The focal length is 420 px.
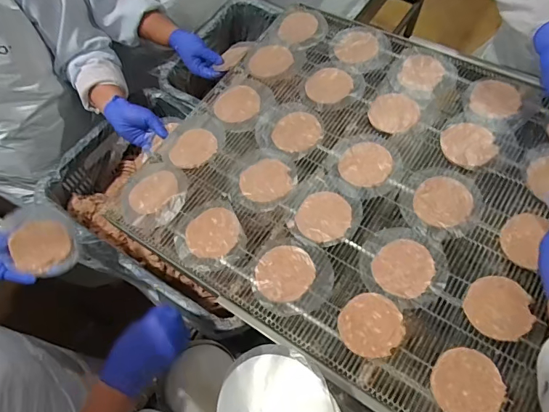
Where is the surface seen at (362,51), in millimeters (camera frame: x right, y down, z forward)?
(171, -300, 817)

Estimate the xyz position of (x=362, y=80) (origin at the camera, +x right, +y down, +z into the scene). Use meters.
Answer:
(0.165, -0.235, 0.785)

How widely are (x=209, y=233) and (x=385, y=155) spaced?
1.044 ft

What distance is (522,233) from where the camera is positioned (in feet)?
1.975

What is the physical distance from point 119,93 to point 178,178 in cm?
28.8

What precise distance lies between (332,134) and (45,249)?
513 millimetres

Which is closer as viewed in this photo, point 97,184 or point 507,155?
point 507,155

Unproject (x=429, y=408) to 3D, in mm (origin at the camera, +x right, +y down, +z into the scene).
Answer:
(195, 255, 524)

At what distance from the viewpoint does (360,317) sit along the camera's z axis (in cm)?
57.8

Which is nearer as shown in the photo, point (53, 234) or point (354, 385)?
point (354, 385)

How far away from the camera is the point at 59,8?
0.813 metres

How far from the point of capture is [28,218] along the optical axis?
68.3 centimetres

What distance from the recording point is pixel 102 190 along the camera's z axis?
1.008 m

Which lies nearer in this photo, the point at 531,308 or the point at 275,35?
the point at 531,308

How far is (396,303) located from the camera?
58.2cm

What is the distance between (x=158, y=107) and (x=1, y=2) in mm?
354

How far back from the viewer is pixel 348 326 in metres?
0.573

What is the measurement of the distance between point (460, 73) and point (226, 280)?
560 mm

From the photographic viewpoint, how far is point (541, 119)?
704 millimetres

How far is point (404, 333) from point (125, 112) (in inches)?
25.76

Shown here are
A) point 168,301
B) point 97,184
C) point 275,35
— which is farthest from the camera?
point 97,184

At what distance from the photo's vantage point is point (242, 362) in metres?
0.477

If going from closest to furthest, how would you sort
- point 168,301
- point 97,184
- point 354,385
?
point 354,385 < point 168,301 < point 97,184
